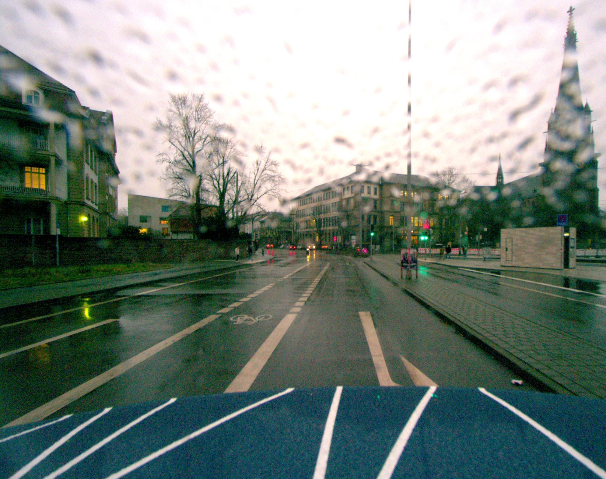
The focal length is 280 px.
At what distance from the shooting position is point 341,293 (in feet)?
32.1

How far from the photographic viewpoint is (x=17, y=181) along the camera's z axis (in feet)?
107

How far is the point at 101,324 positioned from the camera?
280 inches

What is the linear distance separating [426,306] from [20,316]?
35.8 ft

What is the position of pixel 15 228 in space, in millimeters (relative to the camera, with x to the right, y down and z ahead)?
(-28226, -1035, 32222)

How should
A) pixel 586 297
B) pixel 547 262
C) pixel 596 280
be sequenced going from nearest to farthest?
pixel 586 297 < pixel 596 280 < pixel 547 262

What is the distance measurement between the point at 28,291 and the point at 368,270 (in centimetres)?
1562

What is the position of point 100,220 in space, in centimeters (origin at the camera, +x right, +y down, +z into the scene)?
(-2837, -260, 4451)

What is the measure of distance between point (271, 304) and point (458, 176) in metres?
68.1

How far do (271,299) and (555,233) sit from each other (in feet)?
60.8

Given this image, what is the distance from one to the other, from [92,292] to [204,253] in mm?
20532

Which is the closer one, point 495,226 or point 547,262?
point 547,262

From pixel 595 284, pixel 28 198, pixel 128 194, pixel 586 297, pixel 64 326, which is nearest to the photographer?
pixel 64 326

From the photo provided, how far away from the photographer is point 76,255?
24.1 metres

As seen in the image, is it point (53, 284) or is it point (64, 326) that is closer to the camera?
point (64, 326)

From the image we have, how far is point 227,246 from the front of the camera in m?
35.4

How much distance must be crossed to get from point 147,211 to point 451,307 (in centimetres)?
9006

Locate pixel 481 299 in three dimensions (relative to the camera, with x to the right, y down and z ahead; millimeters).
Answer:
(5435, 1797, 7614)

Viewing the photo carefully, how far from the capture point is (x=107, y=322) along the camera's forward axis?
23.7 feet

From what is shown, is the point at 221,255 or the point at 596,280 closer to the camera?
the point at 596,280

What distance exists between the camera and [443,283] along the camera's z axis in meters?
10.9

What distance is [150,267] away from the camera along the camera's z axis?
2099cm

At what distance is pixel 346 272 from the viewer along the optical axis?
55.6 ft
